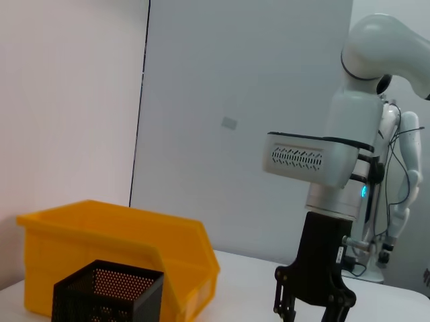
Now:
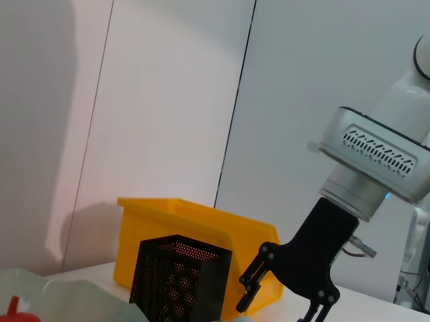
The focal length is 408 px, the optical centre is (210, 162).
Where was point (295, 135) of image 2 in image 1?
[209, 112]
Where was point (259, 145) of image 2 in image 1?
[171, 125]
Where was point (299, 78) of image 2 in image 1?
[208, 50]
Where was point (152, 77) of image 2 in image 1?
[41, 62]
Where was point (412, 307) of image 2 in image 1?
hidden
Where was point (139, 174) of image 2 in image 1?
[39, 176]
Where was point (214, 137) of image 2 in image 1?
[122, 120]
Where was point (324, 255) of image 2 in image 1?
moved
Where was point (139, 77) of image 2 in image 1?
[25, 64]
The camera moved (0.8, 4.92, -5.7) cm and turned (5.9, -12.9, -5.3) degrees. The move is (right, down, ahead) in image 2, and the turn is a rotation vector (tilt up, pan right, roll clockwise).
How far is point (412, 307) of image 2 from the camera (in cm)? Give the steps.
In image 1: hidden, so can't triangulate
Depth by eye ~ 230.8 cm
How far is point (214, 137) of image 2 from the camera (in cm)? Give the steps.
In image 1: (122, 120)
Lens distortion: small
With the camera's turn undone = (122, 120) rotated by (-5.9, 12.9, 5.3) degrees = (218, 159)
Disparity in y = 159 - 137 = 22 px
Pixels from centre = 159 - 162 = -3 px
Depth = (focal length * move down - pixels from centre * move ahead) / disparity = (408 * 4.92 - (-3) * (-5.7)) / 22 = (2007.36 - 17.1) / 22 = 1990.26 / 22 = 90.5 cm
